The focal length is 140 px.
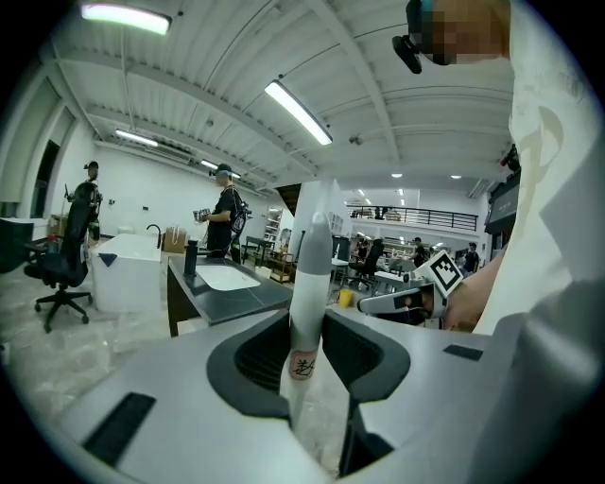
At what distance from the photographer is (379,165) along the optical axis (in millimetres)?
2347

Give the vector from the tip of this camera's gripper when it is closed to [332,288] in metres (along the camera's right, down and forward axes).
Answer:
(0.520, 0.829, 2.429)

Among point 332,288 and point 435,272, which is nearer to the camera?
point 435,272

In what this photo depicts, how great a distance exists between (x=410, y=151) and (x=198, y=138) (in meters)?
4.30

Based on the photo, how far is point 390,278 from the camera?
1867 mm

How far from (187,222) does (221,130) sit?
291.6 cm

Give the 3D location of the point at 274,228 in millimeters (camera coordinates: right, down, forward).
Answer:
(-1122, -498, 5435)

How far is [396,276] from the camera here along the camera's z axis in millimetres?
2026

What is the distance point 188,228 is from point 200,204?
2.732 ft

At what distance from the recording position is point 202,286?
526mm

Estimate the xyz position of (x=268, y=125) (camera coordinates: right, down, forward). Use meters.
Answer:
(-0.599, -2.005, 2.034)

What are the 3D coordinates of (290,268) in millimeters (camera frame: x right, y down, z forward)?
(-301, 645, 3259)

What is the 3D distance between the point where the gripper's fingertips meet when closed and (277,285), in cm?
72.4

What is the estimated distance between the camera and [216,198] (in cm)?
422.2

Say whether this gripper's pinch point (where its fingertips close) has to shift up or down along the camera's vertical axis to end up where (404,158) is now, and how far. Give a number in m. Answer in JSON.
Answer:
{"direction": "up", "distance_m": 1.521}

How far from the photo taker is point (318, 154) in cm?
272.1

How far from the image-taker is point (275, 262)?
3536mm

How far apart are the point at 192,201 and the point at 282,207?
314.5 centimetres

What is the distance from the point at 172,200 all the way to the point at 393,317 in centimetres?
514.2

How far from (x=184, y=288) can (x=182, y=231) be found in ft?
13.09

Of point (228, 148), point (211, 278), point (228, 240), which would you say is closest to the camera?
point (211, 278)

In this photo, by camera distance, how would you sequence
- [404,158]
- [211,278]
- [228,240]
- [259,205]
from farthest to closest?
1. [259,205]
2. [404,158]
3. [228,240]
4. [211,278]

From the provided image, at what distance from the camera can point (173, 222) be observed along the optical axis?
3.34 metres

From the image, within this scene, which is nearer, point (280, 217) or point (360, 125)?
point (360, 125)

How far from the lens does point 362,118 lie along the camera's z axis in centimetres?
154.5

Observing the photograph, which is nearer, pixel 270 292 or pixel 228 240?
pixel 270 292

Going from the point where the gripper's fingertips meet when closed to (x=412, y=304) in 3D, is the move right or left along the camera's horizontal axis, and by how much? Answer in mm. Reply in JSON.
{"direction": "right", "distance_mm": 168}
